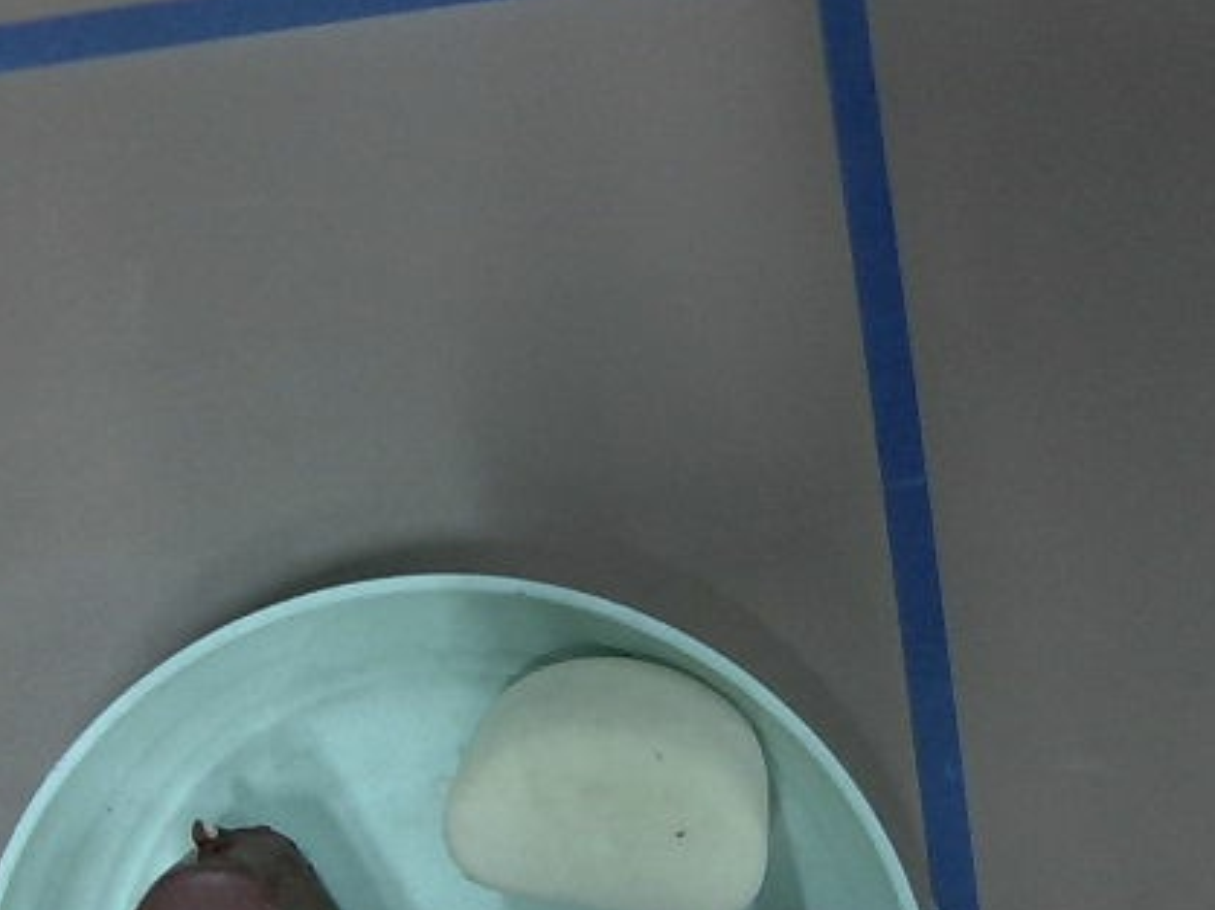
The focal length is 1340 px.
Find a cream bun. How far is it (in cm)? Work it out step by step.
Position in the image: (608, 786)
Edges: (464, 754), (769, 816)
Size in pixels = √((769 - 464)² + (816 - 754)²) = 311 px
Real size ≈ 5.9 cm
Depth = focal length · real size / size in pixels = 1340 · 5.9 / 311 = 25.4 cm
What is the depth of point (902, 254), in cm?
28.6
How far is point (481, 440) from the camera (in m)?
0.289
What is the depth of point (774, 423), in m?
0.288
